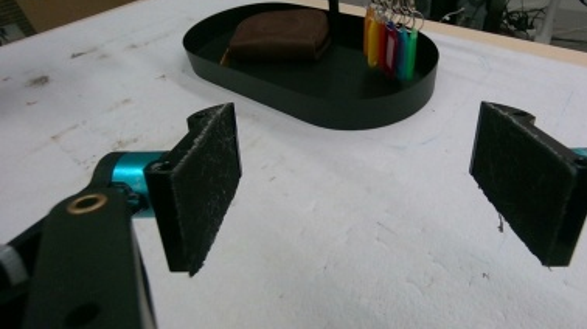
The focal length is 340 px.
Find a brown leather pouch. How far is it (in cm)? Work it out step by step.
Location: (277, 36)
Edge pixels: (232, 38), (328, 33)
Apparent span = √((328 - 232)² + (38 - 33)²) = 96 px
Real span ≈ 10.8 cm
Depth = focal length × real span / apparent span = 340 × 10.8 / 96 = 38.3 cm
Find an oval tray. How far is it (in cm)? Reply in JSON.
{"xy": [323, 79], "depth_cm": 34.0}
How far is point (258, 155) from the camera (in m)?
0.265
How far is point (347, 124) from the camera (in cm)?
27.6
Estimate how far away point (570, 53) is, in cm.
34.2
